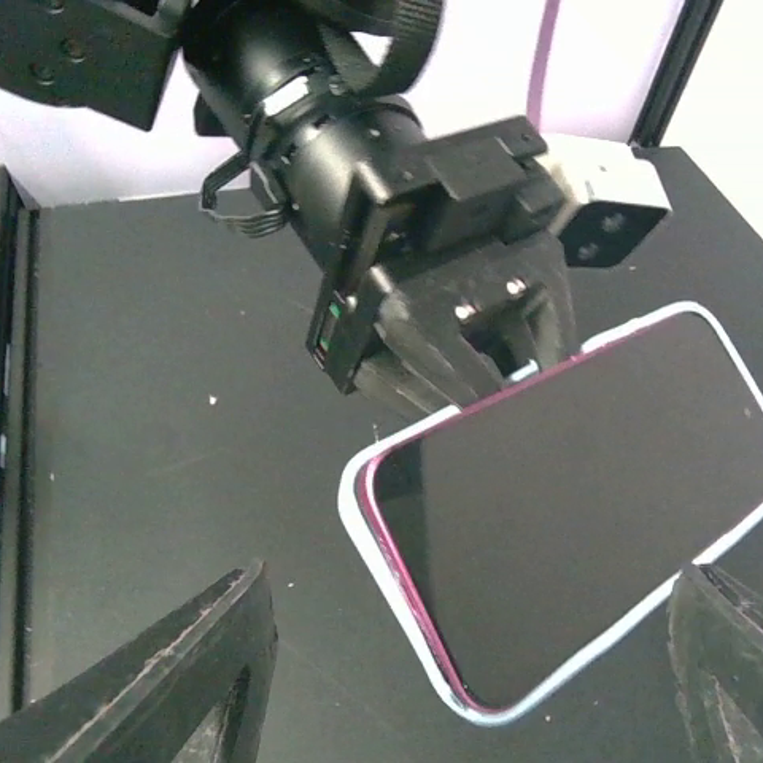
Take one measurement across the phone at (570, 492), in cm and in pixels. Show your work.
Real span ≈ 7.3 cm
Edges: (511, 385), (642, 619)
Apparent span = √((642 − 511)² + (619 − 385)²) = 268 px
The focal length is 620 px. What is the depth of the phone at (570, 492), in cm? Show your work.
Depth = focal length × real span ÷ apparent span = 620 × 7.3 ÷ 268 = 16.9 cm
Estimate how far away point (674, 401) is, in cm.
20.2
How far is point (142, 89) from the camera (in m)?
0.19
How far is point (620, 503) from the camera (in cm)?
17.9
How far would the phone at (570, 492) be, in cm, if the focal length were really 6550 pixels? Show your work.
Depth = focal length × real span ÷ apparent span = 6550 × 7.3 ÷ 268 = 178.4 cm
